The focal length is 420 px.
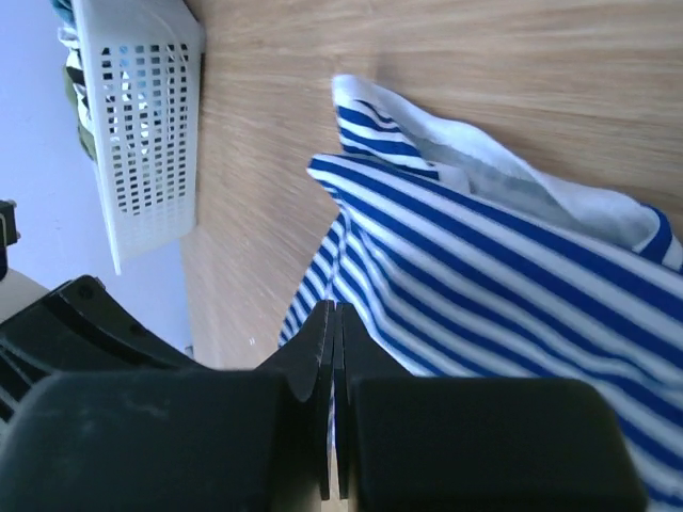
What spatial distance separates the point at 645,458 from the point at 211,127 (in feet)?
1.372

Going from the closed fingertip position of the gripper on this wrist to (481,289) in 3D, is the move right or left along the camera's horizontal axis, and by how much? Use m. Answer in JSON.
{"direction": "right", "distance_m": 0.047}

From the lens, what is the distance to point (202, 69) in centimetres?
40.9

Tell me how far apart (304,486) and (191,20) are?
412 millimetres

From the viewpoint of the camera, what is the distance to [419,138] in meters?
0.168

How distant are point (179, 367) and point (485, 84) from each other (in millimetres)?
182

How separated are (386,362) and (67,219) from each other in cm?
73.2

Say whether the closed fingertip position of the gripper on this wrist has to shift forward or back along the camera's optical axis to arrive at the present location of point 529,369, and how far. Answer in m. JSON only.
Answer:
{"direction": "back", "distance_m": 0.022}

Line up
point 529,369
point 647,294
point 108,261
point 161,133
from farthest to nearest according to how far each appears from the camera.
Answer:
point 108,261
point 161,133
point 529,369
point 647,294

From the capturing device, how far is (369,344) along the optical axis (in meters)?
0.098

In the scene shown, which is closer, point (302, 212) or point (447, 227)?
point (447, 227)

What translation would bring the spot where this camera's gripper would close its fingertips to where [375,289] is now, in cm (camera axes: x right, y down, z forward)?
(1.6, -0.4, 2.2)

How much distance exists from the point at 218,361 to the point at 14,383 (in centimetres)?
48.0

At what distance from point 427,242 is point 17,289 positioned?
19.7 cm

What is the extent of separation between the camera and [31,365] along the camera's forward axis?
0.180 metres

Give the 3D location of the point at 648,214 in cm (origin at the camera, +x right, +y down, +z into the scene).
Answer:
(7.6, -1.0, 10.3)

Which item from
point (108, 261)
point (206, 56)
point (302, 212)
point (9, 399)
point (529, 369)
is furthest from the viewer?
point (108, 261)

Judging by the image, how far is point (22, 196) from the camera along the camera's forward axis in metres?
0.617

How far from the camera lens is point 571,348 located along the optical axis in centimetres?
11.3

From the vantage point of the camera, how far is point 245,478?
0.102 ft

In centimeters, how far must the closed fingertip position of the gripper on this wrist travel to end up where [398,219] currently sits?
3.9

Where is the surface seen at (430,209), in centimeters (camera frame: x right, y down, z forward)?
(3.0, -1.6, 14.3)

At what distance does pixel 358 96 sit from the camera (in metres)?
0.169

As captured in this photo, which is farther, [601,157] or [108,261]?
[108,261]

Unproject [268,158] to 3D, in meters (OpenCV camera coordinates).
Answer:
(-0.056, -0.072, 0.311)

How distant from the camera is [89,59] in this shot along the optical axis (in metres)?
0.323
